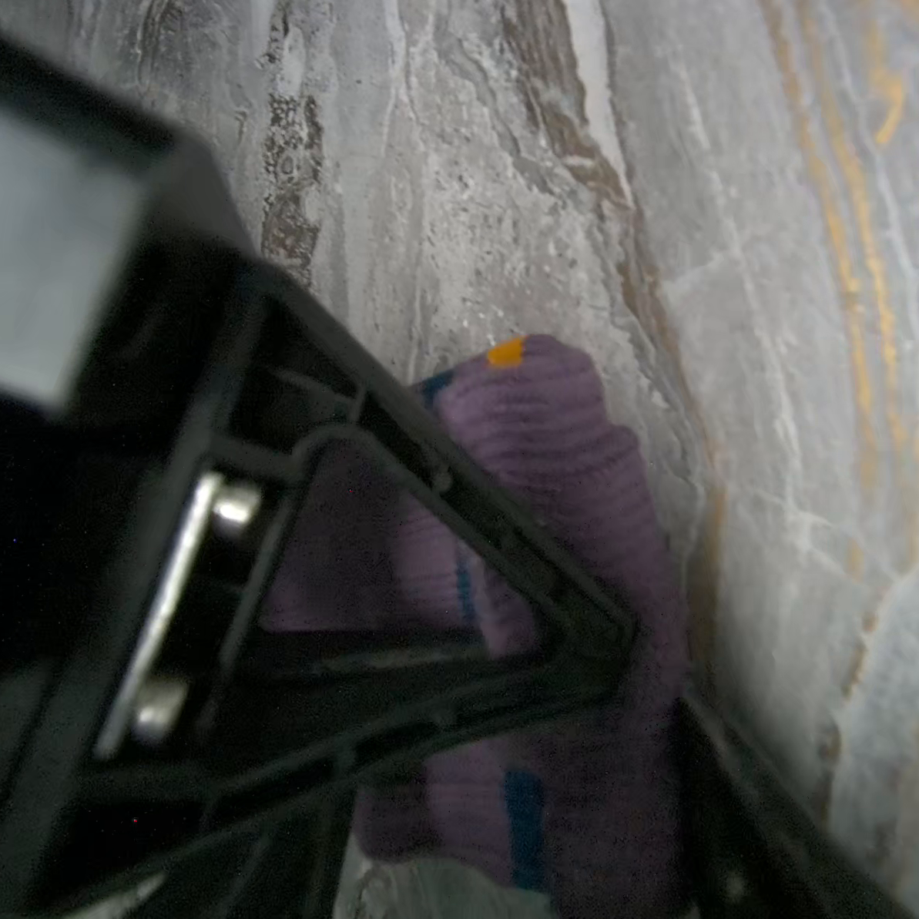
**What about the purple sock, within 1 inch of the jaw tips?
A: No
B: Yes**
B

